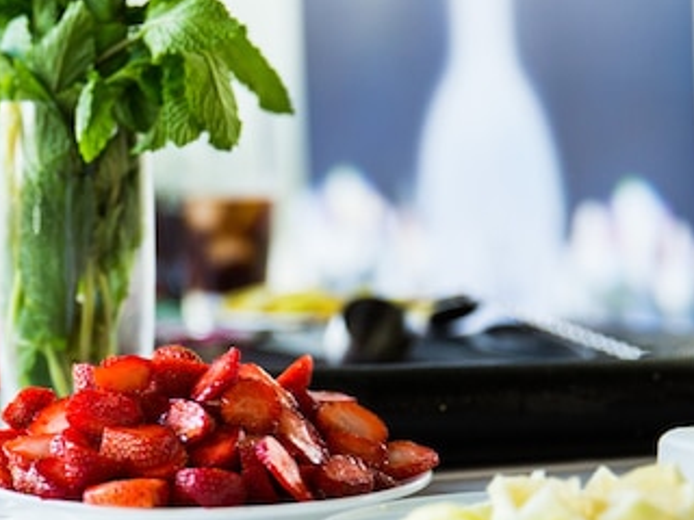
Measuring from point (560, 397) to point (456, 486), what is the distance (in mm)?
113

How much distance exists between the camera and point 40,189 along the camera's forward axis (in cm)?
120

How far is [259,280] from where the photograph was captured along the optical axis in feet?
11.0

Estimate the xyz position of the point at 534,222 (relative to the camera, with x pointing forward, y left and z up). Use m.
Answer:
(3.68, -0.38, 0.08)

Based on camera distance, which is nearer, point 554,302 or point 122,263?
point 122,263

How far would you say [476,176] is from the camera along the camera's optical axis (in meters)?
3.90

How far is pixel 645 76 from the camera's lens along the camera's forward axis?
128 inches

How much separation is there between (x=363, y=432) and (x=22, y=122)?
0.40 m

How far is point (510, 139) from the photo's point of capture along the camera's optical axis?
3756mm

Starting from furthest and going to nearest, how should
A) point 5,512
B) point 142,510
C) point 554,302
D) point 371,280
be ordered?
point 371,280 → point 554,302 → point 5,512 → point 142,510

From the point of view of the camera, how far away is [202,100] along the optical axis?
1.12 meters

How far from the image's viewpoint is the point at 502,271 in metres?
3.82

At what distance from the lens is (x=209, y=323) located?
2368mm

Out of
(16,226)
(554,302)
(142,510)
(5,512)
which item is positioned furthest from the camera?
(554,302)

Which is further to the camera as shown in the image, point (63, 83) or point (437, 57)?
point (437, 57)

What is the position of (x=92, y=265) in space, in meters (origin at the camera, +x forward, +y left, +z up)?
(1.22, 0.17, 0.00)

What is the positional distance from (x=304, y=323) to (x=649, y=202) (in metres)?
1.37

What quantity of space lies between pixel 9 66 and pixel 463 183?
9.11 feet

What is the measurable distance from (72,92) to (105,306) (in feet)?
0.48

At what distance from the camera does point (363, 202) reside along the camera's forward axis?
4.37 m

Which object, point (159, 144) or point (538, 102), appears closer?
point (159, 144)

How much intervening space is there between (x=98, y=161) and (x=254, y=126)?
11.4ft

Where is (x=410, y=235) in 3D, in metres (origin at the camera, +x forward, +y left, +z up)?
(4.19, -0.15, 0.06)
